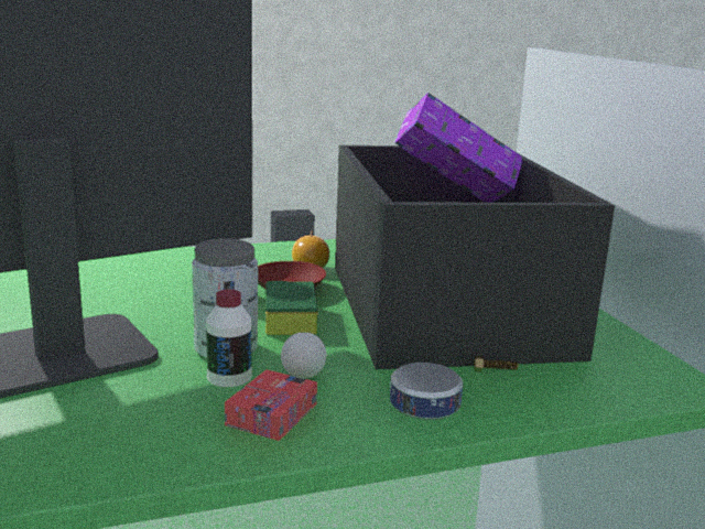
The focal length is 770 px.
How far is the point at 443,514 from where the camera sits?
2.135m

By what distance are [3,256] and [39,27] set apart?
26.9 centimetres

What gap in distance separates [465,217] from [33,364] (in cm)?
55.9

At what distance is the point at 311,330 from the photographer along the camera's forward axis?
1.085 meters

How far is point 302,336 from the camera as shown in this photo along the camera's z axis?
3.107ft

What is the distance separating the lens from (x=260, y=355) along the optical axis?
102.1cm

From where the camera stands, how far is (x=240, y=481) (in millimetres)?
757

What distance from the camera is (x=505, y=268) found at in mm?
974

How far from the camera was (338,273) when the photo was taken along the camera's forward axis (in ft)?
4.316

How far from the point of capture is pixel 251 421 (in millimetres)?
833

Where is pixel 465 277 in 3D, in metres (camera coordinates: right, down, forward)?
(0.143, 0.016, 0.969)

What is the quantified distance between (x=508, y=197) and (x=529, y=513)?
74.5cm

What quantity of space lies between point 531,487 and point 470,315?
0.801m

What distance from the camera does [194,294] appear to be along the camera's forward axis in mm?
987

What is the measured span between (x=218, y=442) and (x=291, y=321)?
0.286 m

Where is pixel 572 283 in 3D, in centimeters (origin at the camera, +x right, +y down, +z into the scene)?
(28.7, 2.5, 99.6)

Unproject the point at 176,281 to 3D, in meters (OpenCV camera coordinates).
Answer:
(-0.288, 0.028, 1.271)

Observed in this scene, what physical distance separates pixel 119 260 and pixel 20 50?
1.782ft
